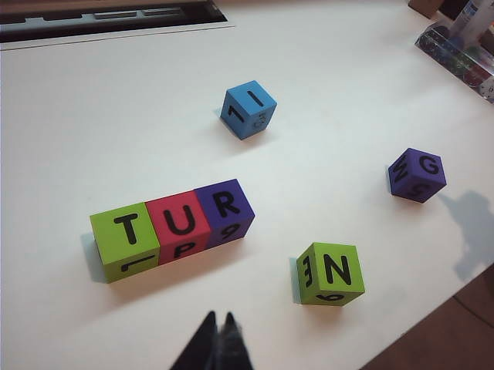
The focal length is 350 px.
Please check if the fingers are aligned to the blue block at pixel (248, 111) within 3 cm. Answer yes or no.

No

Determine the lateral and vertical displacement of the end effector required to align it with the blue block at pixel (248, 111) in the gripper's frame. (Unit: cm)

Left 0.2 cm and down 5.6 cm

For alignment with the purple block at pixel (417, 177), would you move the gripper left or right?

Right

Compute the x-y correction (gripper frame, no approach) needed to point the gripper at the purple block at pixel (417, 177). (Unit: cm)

Right 22.5 cm and down 13.9 cm

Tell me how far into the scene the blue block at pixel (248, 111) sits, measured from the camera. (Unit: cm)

45.4 cm

